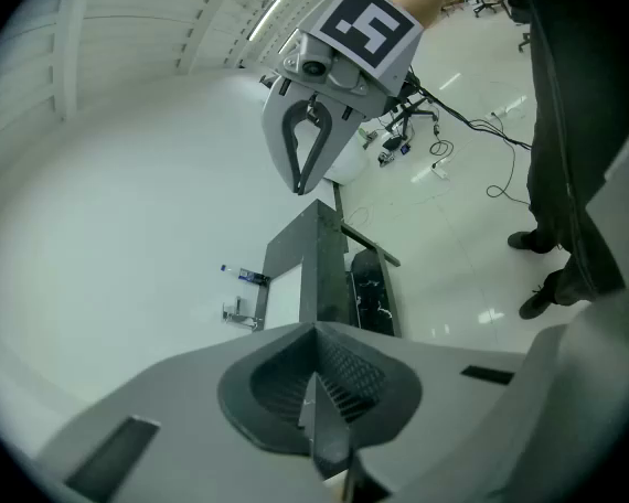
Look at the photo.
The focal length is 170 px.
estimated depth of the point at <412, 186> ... 156.3 centimetres.
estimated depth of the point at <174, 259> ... 76.0 centimetres.
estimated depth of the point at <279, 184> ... 158.8 centimetres.
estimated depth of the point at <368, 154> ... 229.7 centimetres.
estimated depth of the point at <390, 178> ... 183.4 centimetres.
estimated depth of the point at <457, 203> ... 115.3 centimetres.
